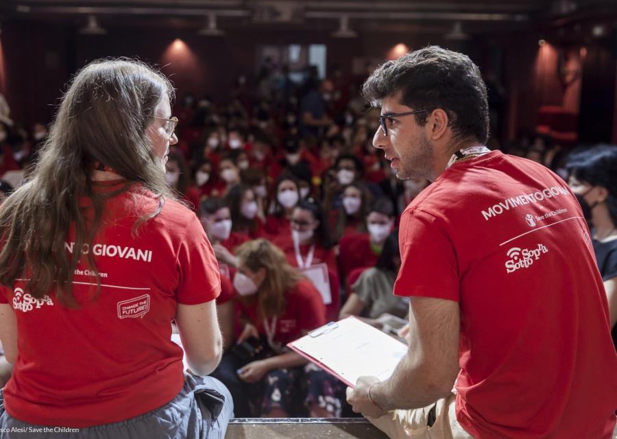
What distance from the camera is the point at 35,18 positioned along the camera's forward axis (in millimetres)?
13492

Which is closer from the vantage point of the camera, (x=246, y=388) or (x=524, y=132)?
(x=246, y=388)

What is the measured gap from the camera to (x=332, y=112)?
50.3 ft

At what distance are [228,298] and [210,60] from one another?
13.1 meters

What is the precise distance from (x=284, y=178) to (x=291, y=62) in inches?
409

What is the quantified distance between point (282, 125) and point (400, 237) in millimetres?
11749

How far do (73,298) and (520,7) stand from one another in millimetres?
12276

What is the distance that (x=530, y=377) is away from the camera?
4.24 feet

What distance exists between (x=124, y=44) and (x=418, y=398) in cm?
1540

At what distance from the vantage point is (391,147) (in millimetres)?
1569

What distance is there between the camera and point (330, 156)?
31.0ft

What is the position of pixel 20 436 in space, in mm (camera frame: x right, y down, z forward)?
(-638, 481, 1295)

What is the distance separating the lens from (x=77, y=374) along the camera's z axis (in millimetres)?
1289

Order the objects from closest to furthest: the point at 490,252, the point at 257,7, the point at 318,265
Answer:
the point at 490,252, the point at 318,265, the point at 257,7

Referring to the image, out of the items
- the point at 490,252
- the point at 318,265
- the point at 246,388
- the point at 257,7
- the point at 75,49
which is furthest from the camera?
the point at 75,49

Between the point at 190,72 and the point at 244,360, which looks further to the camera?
the point at 190,72

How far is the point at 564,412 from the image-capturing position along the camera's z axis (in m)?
1.33

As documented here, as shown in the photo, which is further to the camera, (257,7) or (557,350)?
(257,7)

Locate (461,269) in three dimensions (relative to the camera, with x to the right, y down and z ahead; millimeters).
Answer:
(335, 109, 1281)

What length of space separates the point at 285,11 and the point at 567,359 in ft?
36.4

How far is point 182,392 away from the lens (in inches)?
58.0

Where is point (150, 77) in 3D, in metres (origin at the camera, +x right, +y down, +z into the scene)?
(-0.38, -0.34, 1.40)

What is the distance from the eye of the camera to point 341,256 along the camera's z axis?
4.92 meters
